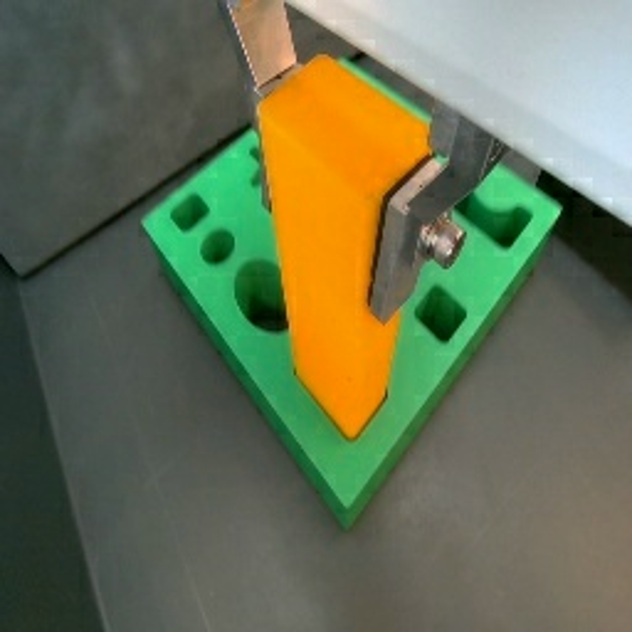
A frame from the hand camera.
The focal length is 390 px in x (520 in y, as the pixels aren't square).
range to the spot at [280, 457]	0.272 meters
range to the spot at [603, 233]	0.298 meters
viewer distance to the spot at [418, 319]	0.275 meters
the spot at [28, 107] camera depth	0.340 meters
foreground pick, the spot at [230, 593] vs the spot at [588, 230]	the spot at [230, 593]
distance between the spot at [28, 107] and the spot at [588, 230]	0.483 meters
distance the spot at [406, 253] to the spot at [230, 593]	0.204 meters
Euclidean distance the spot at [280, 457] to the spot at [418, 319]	0.122 meters
